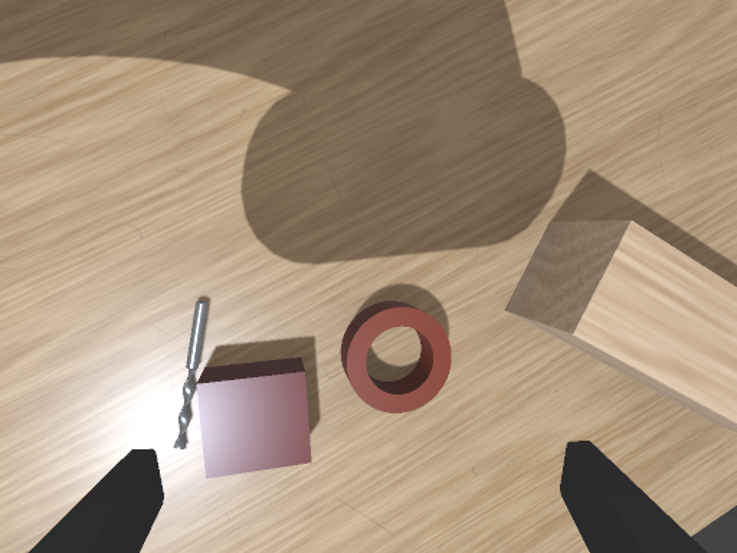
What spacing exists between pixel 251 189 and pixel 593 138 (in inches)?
6.94

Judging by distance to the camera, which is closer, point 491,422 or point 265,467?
point 265,467

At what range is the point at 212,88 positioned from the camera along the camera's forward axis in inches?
8.11

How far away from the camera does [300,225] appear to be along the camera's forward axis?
0.220 meters

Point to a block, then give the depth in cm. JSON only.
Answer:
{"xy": [254, 416], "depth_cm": 20.0}

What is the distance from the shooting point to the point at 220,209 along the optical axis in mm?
212

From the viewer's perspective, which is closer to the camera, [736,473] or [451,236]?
[451,236]

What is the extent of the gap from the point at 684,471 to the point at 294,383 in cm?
24.2

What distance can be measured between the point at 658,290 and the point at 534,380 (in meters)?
0.082

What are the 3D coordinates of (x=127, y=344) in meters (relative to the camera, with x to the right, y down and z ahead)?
(-0.107, 0.030, 0.210)

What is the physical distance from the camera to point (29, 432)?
0.673 feet

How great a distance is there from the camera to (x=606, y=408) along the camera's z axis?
26.3 centimetres

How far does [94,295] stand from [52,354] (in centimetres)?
3.1

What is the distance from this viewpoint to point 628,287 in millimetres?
192

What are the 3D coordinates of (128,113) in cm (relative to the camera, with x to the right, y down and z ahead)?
(-10.2, -6.9, 20.0)

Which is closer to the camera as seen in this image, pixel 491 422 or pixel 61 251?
pixel 61 251

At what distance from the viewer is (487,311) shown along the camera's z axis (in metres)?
0.243

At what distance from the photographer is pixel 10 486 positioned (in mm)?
206
